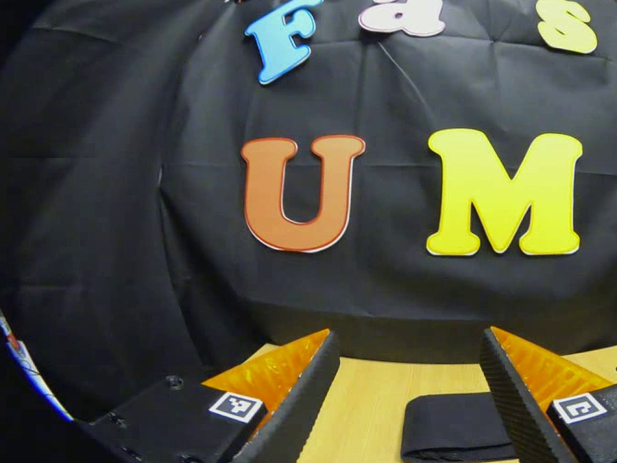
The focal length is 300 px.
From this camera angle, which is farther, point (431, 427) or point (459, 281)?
point (459, 281)

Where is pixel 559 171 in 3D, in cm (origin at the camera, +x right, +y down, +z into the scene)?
(51.2, -14.4, 44.0)

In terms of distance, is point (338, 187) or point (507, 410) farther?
point (338, 187)

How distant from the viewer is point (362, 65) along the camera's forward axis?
0.592 m

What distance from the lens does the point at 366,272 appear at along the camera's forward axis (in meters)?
0.613

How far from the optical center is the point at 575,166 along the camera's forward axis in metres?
0.424

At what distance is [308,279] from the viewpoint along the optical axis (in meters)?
0.659

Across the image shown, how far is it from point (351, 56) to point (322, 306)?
0.670 m

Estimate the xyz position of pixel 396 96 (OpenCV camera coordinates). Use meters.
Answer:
(0.173, -0.336, 0.565)

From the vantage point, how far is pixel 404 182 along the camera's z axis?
57.2 cm

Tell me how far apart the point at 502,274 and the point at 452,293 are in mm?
117

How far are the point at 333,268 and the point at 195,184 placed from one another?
17.67 inches

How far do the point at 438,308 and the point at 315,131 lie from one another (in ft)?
1.715

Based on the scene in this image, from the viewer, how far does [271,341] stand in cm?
77.4

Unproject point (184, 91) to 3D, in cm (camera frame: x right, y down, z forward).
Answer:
(-43.6, -46.0, 78.2)

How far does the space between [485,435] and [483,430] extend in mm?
18

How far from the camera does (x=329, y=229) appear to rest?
2.088 ft

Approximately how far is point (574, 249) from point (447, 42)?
0.633 metres

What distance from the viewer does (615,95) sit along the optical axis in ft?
1.134

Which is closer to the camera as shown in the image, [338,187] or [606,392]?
[606,392]

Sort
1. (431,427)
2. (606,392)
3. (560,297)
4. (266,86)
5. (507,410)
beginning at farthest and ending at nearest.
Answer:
(266,86), (560,297), (431,427), (507,410), (606,392)

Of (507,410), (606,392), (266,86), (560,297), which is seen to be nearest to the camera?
(606,392)

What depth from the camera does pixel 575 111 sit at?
0.404 m
